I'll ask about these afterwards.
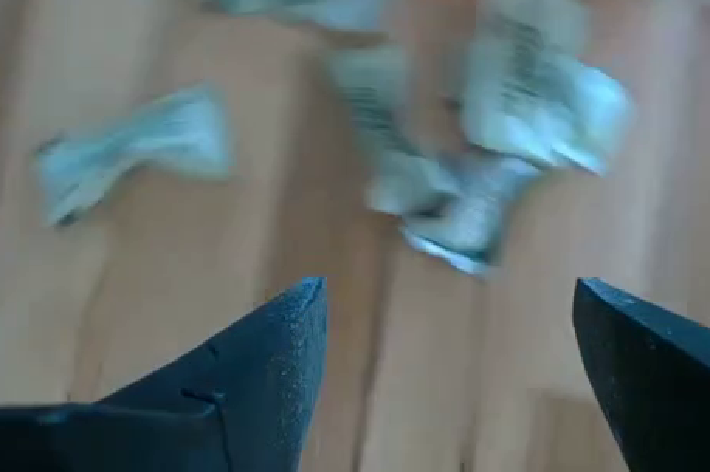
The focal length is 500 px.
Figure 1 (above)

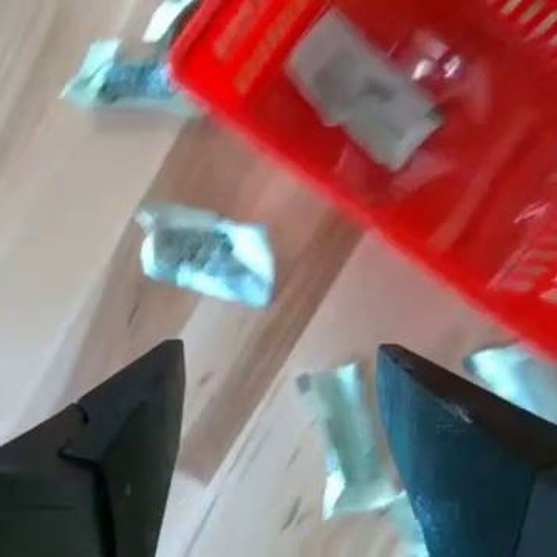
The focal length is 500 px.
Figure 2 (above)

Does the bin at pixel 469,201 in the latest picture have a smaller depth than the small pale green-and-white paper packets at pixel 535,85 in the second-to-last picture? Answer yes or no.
No.
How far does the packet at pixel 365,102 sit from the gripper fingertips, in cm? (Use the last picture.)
13.6
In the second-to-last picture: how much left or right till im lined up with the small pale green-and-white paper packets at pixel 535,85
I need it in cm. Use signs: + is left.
-3.1
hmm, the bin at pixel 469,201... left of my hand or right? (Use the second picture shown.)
right
